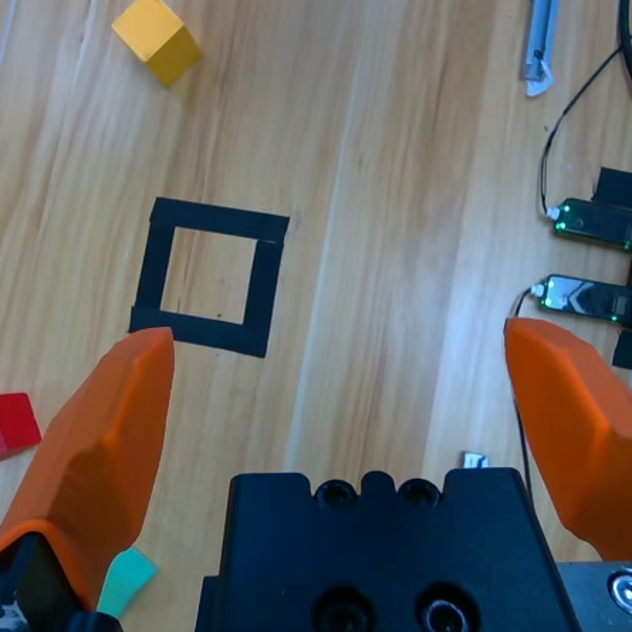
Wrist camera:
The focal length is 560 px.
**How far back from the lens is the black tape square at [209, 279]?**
It's 40.3 cm away.

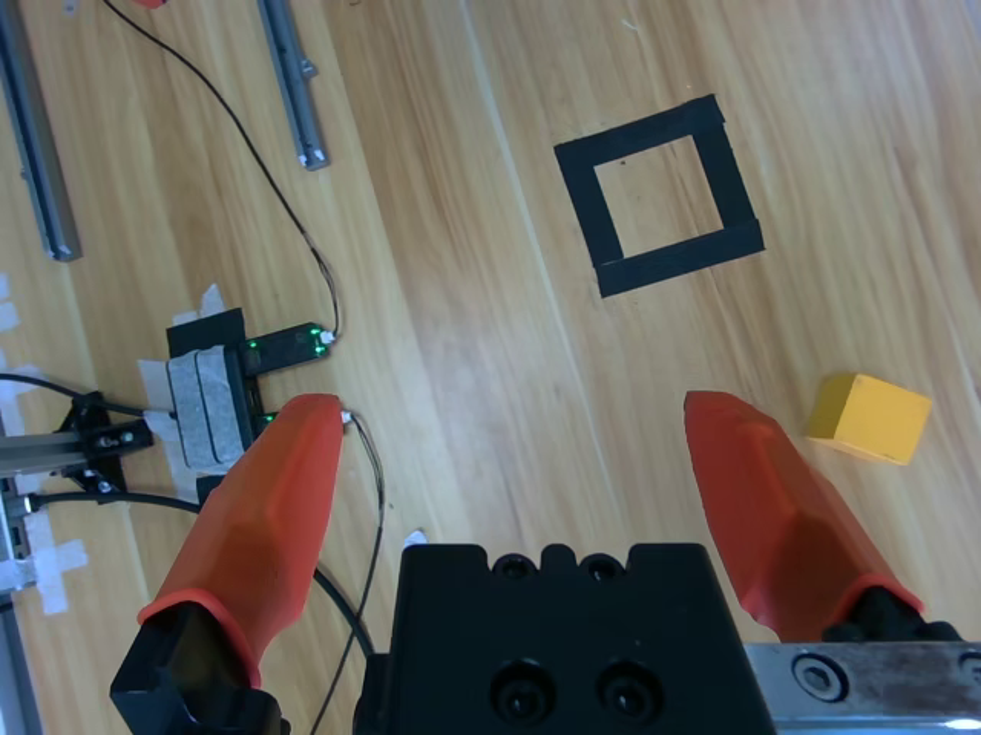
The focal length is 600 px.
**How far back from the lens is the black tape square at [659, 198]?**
It's 37.1 cm away.

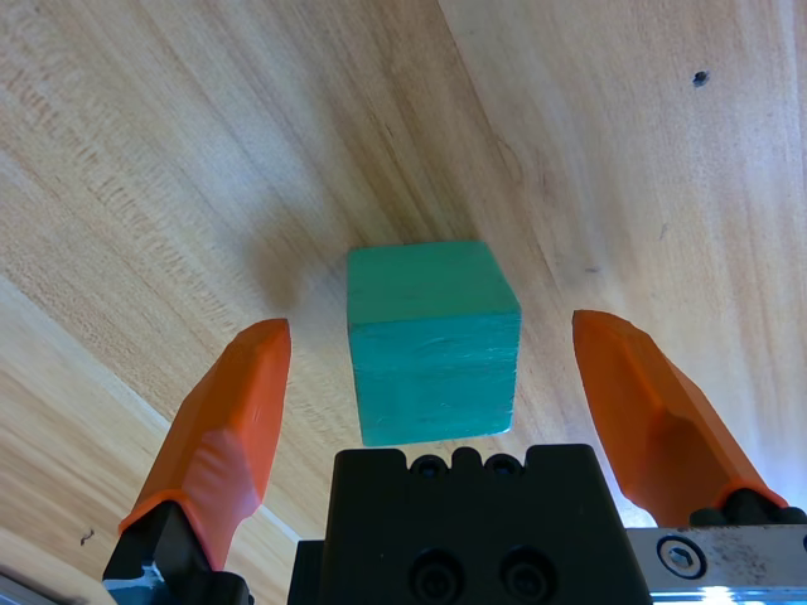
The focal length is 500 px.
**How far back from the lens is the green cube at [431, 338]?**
It's 11.5 cm away.

